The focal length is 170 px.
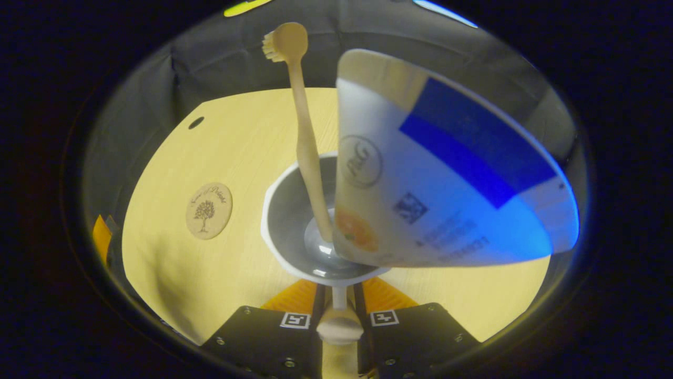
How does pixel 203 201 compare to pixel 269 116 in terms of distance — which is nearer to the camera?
pixel 203 201

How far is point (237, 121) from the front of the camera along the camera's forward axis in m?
0.28

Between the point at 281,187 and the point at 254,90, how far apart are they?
594mm

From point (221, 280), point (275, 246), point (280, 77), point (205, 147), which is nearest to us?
point (275, 246)

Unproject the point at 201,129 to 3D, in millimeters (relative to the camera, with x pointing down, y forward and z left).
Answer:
(-180, 284, 336)

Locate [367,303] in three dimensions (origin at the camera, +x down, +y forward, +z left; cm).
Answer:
(7.5, 8.0, -1.8)

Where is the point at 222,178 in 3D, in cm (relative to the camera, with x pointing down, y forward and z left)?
(-2.7, 21.4, 17.5)

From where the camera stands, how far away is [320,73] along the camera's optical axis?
1.152ft

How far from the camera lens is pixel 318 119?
0.872 ft

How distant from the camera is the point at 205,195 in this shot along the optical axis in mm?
199

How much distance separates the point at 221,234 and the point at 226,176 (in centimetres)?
10.0

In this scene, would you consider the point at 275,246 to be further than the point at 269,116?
No

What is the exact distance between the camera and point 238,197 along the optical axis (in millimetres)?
199

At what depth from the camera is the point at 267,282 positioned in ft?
0.49

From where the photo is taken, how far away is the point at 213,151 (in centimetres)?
24.3

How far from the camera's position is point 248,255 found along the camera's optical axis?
16.4 cm

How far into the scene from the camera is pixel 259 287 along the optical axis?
0.15 m

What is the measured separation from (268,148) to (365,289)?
0.24 m

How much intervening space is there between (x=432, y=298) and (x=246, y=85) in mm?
766

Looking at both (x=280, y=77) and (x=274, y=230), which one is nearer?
(x=274, y=230)

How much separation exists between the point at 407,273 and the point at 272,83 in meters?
0.62

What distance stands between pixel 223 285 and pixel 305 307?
0.14m

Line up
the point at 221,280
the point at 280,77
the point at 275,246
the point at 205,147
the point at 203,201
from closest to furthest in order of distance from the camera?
the point at 275,246 → the point at 221,280 → the point at 203,201 → the point at 205,147 → the point at 280,77
